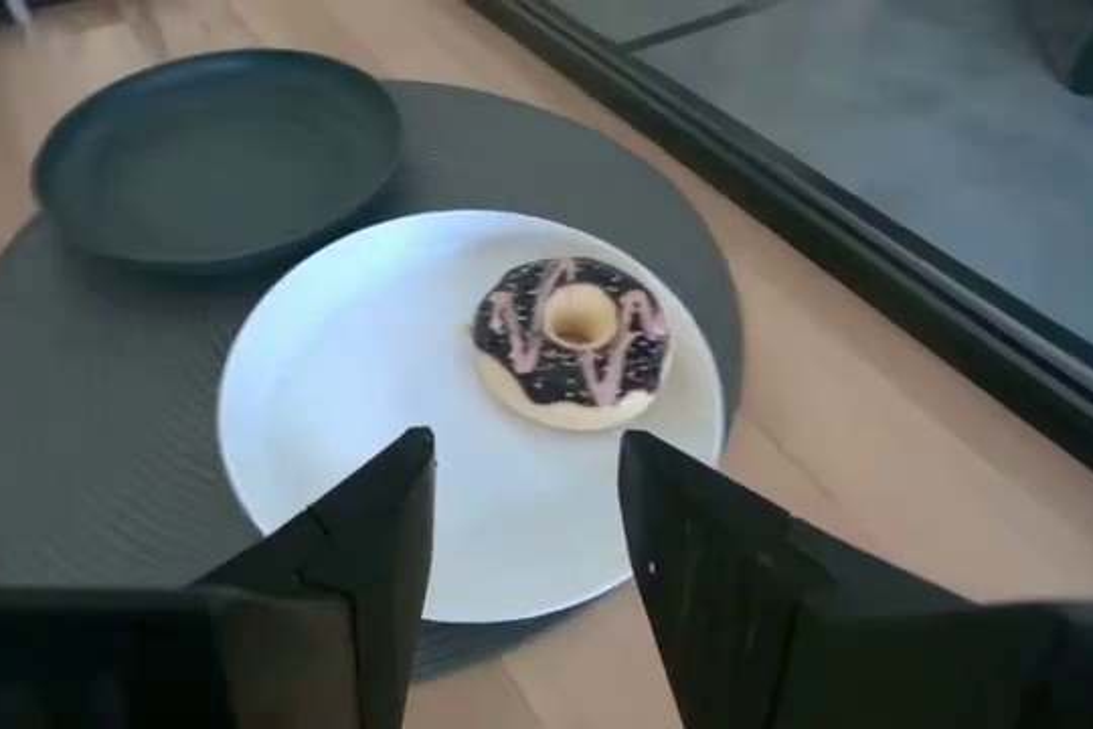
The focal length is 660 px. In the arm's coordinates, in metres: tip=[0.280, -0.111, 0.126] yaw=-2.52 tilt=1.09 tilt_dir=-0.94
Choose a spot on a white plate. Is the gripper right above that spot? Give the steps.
White plate: at (347, 406)
Spot straight below the gripper: (508, 703)
Gap right in the image ≈ -0.062 m
Gap up in the image ≈ 0.107 m
Image right, in the arm's axes = (cos(yaw), sin(yaw)) = (cos(-2.52), sin(-2.52)) = (-0.813, -0.582)
Image up, in the arm's axes = (-sin(yaw), cos(yaw)) = (0.582, -0.813)
Move = gap right × image right + gap up × image up = -0.062 × (-0.813, -0.582) + 0.107 × (0.582, -0.813) = (0.113, -0.051) m
New position = tip + move = (0.280, -0.111) + (0.113, -0.051) = (0.393, -0.162) m
Length of the move = √(0.113² + (-0.051)²) = 0.124 m
Lined up (within 0.02 m)? 0.124 ≥ 0.02, so no
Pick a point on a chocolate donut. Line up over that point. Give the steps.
Chocolate donut: at (571, 339)
Spot straight below the gripper: (508, 703)
Gap right in the image ≈ 0.029 m
Gap up in the image ≈ 0.128 m
Image right, in the arm's axes = (cos(yaw), sin(yaw)) = (cos(-2.52), sin(-2.52)) = (-0.813, -0.582)
Image up, in the arm's axes = (-sin(yaw), cos(yaw)) = (0.582, -0.813)
Move = gap right × image right + gap up × image up = 0.029 × (-0.813, -0.582) + 0.128 × (0.582, -0.813) = (0.051, -0.121) m
New position = tip + move = (0.280, -0.111) + (0.051, -0.121) = (0.331, -0.232) m
Length of the move = √(0.051² + (-0.121)²) = 0.131 m
Lined up before moving (within 0.02 m)? 0.131 ≥ 0.02, so no
